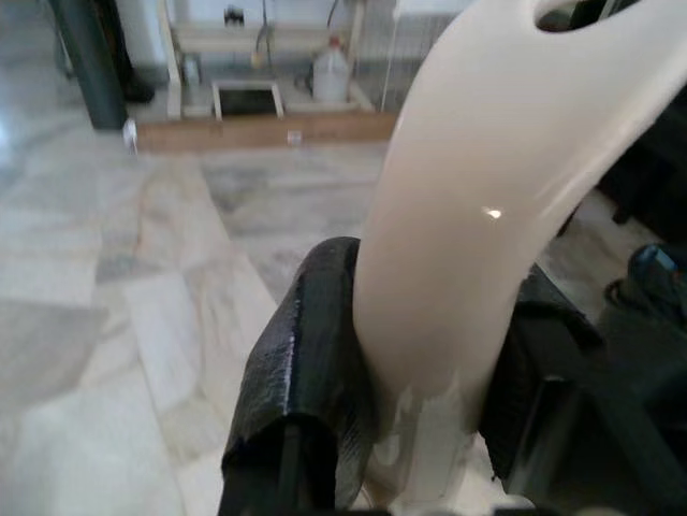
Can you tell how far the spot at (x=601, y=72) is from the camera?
0.070 m
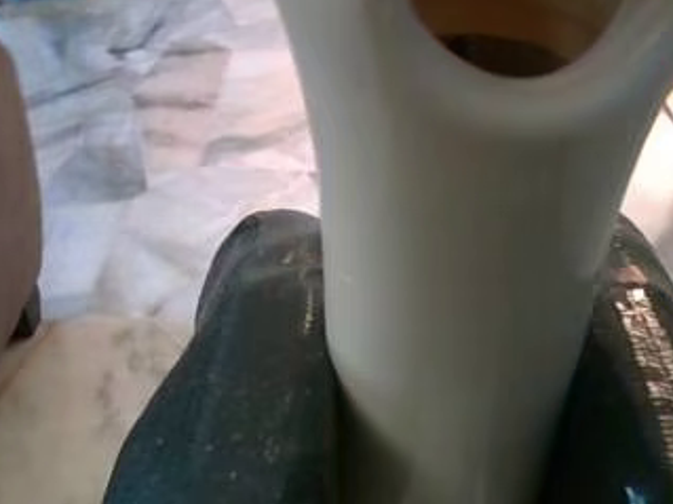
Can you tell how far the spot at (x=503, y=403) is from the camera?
0.066 m
